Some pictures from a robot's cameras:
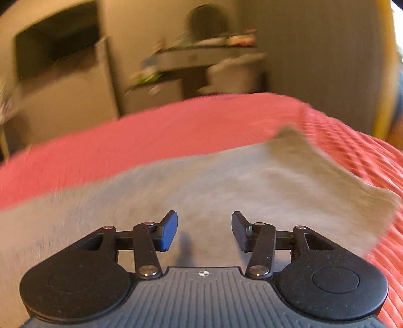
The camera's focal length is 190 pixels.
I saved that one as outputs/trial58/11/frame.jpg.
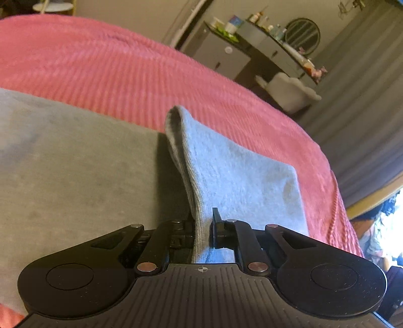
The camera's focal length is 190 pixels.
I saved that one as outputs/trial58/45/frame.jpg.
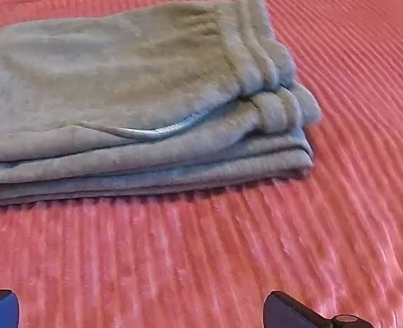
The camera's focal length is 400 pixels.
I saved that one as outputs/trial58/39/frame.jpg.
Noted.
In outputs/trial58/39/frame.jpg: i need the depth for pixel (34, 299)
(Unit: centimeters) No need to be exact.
That's 24cm.
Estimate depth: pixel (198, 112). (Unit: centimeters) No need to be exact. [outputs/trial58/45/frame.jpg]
Around 32cm.
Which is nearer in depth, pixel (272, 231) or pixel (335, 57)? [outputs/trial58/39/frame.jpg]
Pretty sure it's pixel (272, 231).
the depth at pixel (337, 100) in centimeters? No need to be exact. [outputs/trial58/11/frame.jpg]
Looks like 98cm.
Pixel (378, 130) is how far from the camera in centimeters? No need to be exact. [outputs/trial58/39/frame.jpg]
It's 35cm away.
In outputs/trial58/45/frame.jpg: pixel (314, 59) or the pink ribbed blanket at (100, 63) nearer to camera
It looks like the pink ribbed blanket at (100, 63) is nearer.
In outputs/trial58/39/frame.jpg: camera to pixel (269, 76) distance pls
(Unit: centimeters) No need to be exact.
Approximately 30cm.
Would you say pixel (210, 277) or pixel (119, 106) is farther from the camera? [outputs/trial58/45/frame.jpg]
The farther one is pixel (119, 106).
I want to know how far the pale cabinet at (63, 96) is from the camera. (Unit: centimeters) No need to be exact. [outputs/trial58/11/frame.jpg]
Roughly 134cm from the viewpoint.
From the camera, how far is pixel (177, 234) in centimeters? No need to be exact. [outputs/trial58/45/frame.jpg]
Looks like 10cm.
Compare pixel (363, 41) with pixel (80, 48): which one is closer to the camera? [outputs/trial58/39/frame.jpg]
I'd say pixel (80, 48).
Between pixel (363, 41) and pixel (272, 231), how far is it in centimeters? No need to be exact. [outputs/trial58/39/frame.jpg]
About 34cm apart.
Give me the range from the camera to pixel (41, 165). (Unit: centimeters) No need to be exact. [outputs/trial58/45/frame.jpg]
Estimated at 12cm.
